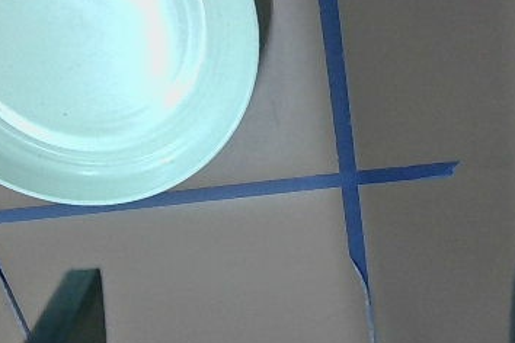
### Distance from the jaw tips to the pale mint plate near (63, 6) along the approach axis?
Approx. 0.209m.

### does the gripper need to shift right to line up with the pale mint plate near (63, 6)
no

